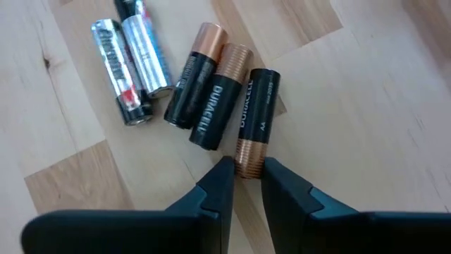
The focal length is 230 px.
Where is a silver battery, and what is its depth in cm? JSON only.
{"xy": [153, 73], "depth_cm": 10.0}
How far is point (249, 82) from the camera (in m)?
0.10
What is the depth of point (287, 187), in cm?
7.3
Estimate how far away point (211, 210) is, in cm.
6.0
